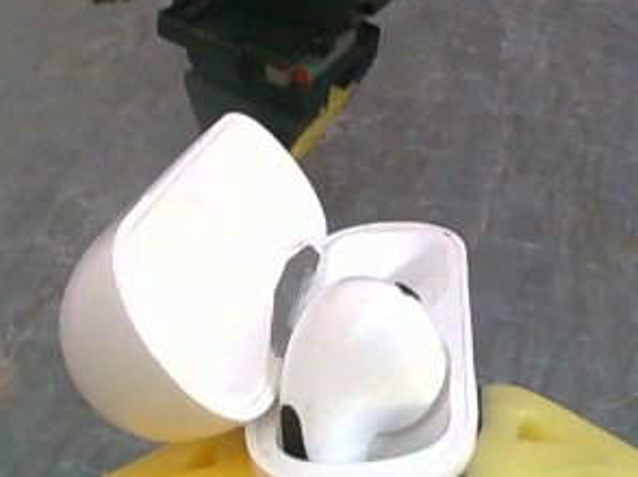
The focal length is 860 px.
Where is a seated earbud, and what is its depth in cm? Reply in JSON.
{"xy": [363, 376], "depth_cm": 7.4}
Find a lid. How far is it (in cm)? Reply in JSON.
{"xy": [170, 295], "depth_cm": 7.5}
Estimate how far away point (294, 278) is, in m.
0.092
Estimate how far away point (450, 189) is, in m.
0.429
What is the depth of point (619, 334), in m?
0.371
